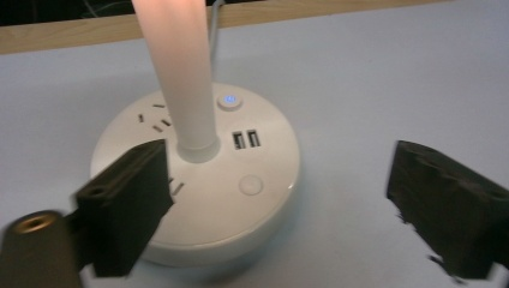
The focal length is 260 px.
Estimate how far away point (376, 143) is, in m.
0.20
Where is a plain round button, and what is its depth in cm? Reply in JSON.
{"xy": [251, 183], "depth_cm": 13.5}
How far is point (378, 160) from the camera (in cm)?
18.6
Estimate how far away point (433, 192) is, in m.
0.07
